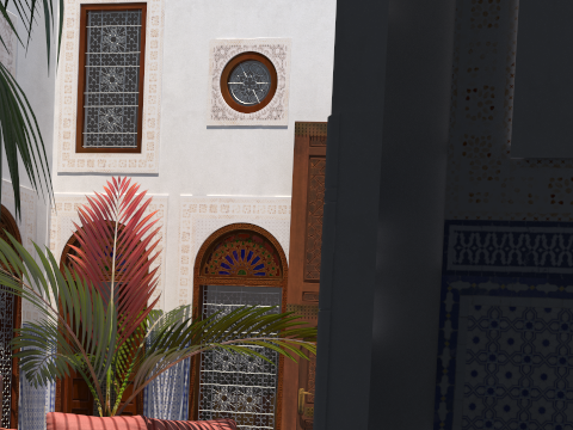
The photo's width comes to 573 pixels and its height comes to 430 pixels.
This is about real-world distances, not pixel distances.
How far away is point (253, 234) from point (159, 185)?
0.73 meters

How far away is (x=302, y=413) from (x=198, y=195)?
159 centimetres

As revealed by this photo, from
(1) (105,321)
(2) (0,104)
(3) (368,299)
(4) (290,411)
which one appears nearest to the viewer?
(3) (368,299)

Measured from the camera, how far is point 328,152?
1.63 metres

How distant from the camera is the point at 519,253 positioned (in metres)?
1.80

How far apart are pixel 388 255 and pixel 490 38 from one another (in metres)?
0.40

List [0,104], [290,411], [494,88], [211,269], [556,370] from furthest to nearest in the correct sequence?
[211,269] → [290,411] → [0,104] → [494,88] → [556,370]

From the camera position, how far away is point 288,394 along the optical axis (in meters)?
6.56

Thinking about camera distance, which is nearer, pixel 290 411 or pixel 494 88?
pixel 494 88

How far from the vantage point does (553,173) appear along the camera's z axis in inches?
70.9

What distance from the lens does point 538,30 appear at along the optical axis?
1844 millimetres

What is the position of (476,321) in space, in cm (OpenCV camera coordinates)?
(33, 18, 180)

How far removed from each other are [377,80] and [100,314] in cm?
450

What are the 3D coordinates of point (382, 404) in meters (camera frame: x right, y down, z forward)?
(0.17, 0.33, 1.84)

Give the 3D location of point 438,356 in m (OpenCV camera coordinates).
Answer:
(0.26, 0.24, 1.81)

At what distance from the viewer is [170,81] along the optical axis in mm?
7279

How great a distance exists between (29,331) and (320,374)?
578 cm

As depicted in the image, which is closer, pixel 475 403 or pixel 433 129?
pixel 475 403

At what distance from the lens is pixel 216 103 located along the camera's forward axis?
714 centimetres

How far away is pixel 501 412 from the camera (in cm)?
176

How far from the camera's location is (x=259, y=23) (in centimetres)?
715

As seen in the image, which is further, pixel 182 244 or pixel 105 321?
pixel 182 244

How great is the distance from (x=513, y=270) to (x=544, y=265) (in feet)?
0.18
